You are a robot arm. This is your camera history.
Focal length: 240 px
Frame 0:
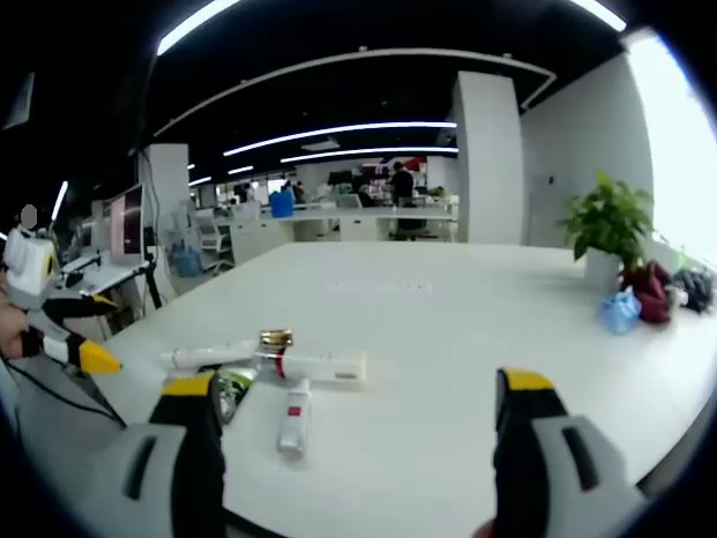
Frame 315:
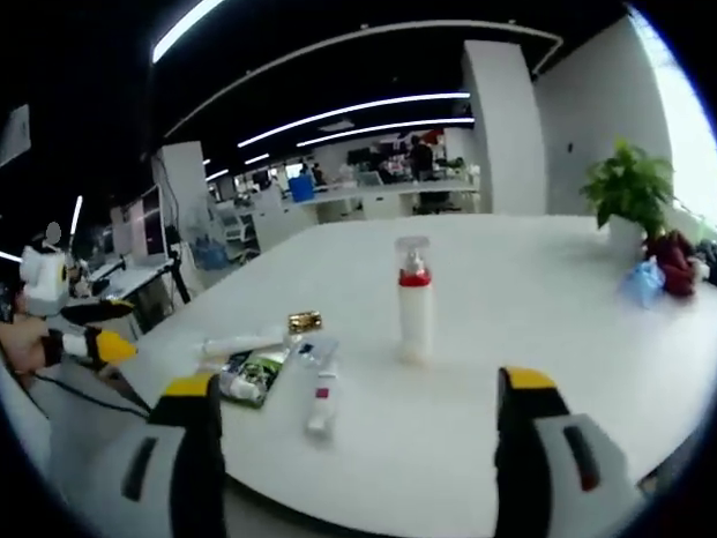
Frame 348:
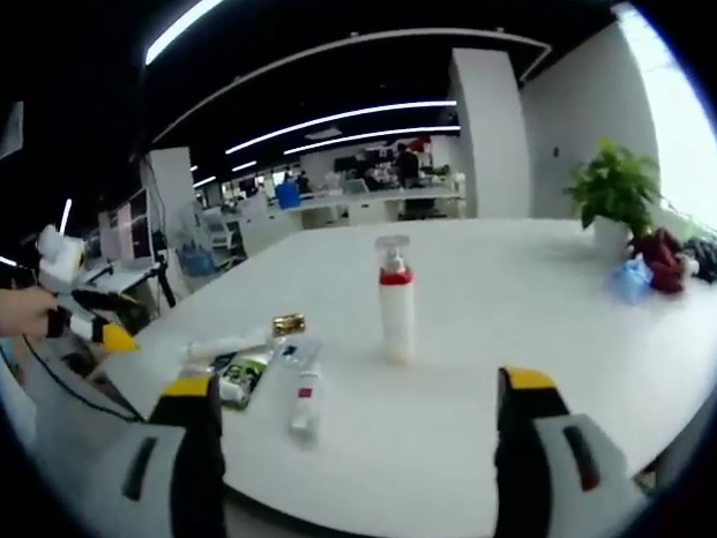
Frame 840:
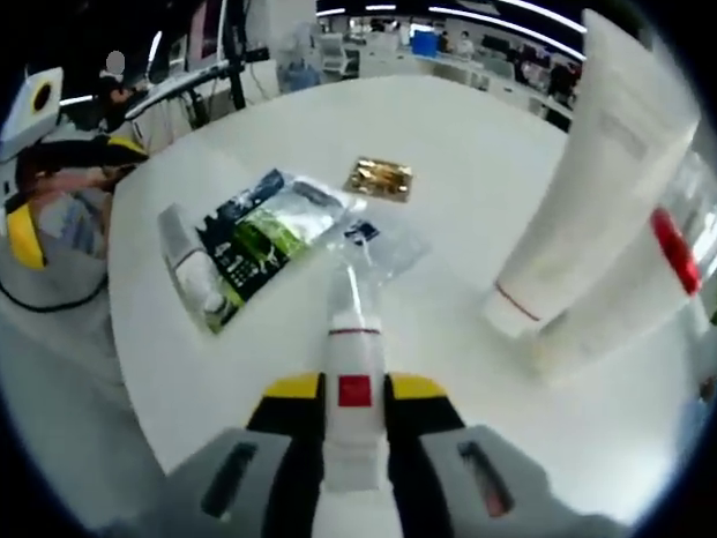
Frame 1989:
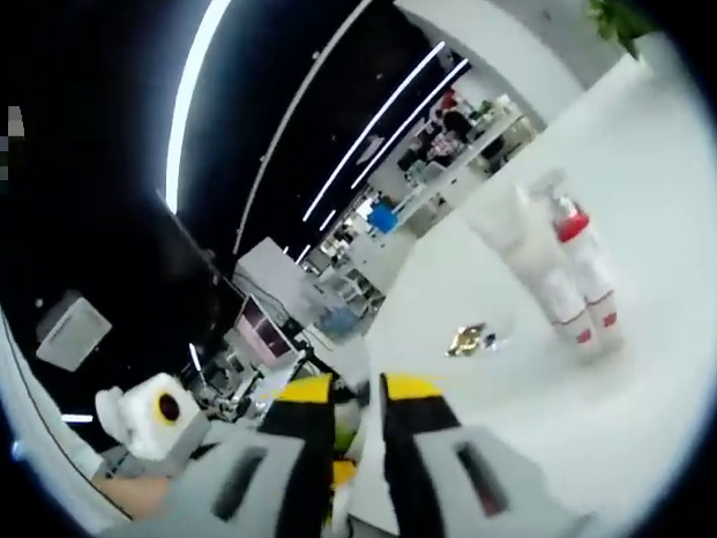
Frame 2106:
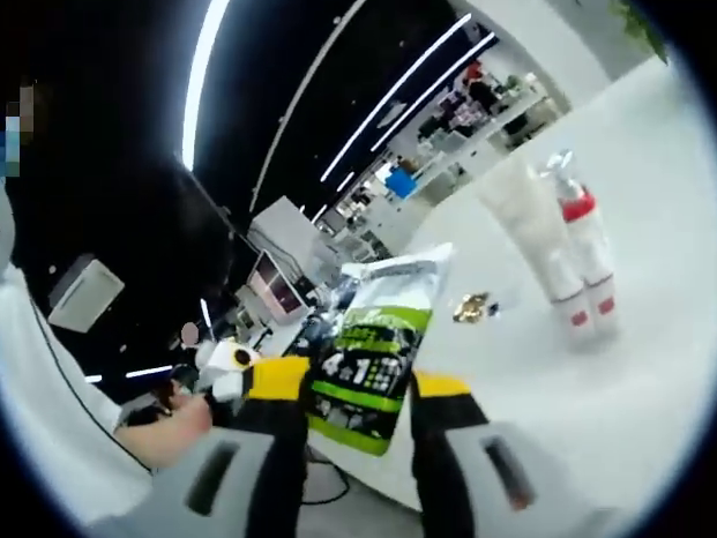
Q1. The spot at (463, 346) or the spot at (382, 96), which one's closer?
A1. The spot at (463, 346)

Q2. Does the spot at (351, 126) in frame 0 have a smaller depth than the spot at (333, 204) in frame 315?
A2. Nope

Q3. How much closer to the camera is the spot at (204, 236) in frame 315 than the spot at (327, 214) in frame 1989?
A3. 232 cm

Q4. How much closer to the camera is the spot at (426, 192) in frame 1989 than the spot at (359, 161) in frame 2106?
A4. 248 cm

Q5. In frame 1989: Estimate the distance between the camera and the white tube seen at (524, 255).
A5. Roughly 18 cm

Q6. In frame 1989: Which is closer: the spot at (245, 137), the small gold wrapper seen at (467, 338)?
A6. The small gold wrapper seen at (467, 338)

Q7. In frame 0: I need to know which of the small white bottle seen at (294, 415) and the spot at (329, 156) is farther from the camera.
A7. The spot at (329, 156)

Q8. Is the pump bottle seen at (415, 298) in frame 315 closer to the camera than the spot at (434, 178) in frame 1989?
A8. Yep

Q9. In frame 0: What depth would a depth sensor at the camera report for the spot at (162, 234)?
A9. Roughly 319 cm

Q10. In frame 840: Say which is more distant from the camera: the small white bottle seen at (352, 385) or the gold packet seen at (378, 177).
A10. The gold packet

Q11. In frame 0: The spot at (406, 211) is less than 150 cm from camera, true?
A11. Nope

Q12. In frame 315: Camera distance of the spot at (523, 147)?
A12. Roughly 193 cm

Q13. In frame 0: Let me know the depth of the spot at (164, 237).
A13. Roughly 323 cm

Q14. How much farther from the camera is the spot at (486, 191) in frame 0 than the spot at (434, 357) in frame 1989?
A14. 195 cm

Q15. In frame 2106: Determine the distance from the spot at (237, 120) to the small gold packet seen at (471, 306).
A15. Roughly 304 cm

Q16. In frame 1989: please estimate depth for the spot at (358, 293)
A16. Roughly 362 cm

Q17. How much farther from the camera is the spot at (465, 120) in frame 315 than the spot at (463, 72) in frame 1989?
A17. 94 cm

